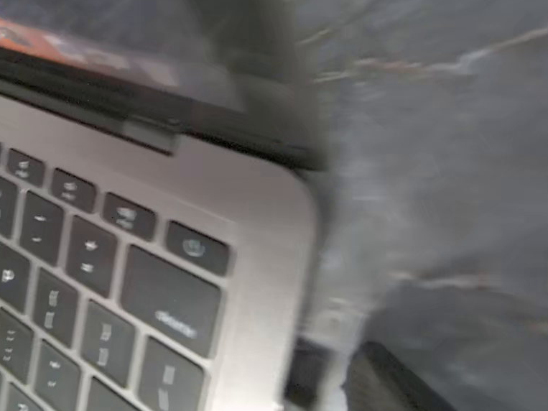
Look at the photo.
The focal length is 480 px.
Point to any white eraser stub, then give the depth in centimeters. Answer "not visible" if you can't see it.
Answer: not visible
Tell me how far into the scene pixel (499, 214) sits, measured from the camera.
Answer: 9.8 cm
